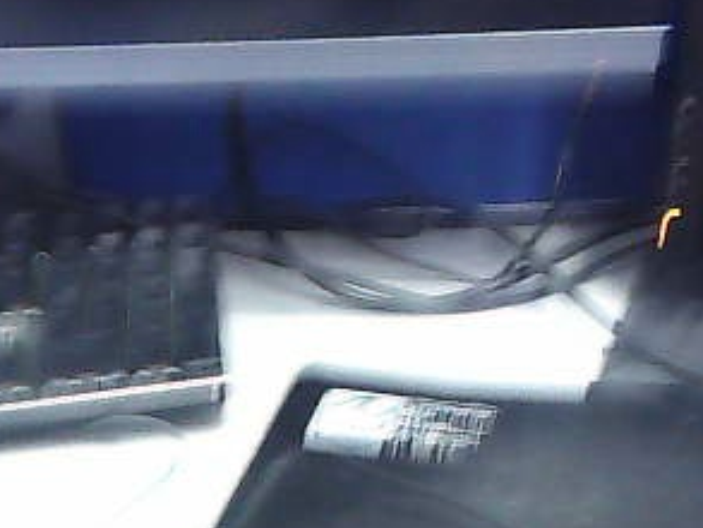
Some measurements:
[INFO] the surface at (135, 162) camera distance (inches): 24.6
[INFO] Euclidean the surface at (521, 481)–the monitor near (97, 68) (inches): 9.8
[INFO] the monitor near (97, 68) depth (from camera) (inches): 18.7
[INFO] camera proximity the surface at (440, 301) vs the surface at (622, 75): surface at (622, 75)
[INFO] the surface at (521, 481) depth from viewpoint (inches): 16.8
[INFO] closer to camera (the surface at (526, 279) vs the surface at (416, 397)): surface at (416, 397)
